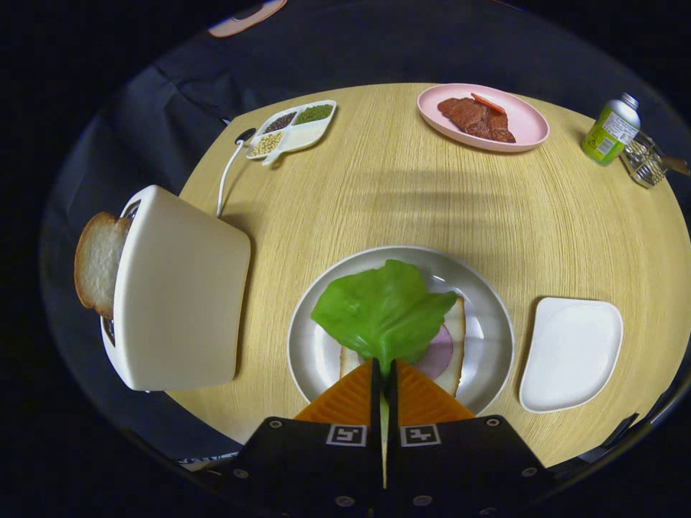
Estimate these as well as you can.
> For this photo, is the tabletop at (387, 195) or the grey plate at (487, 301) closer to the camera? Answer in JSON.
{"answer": "grey plate"}
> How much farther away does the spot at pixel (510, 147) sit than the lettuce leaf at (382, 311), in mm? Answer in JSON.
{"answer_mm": 62}
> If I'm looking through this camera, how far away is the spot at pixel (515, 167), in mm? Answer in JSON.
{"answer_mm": 226}
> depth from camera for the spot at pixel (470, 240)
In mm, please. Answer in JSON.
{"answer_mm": 218}
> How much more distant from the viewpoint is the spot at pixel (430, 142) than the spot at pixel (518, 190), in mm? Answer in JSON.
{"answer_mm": 61}
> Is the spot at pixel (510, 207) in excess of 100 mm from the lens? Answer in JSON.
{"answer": true}
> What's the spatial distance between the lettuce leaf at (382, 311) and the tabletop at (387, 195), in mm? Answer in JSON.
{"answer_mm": 173}
